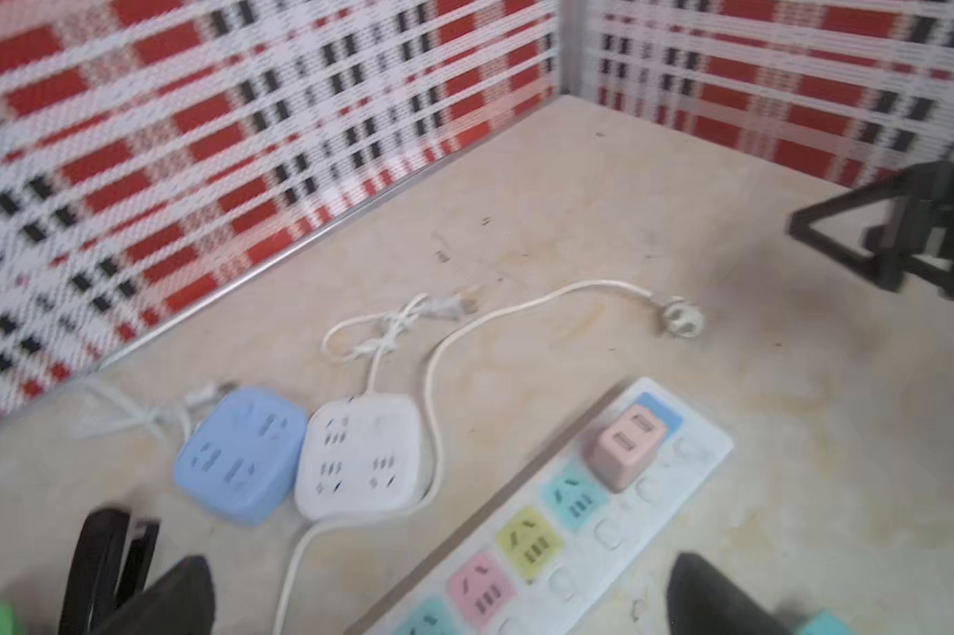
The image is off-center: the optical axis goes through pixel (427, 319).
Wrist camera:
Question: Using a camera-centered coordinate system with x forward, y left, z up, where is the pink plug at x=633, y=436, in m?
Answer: (0.293, -0.122, -0.069)

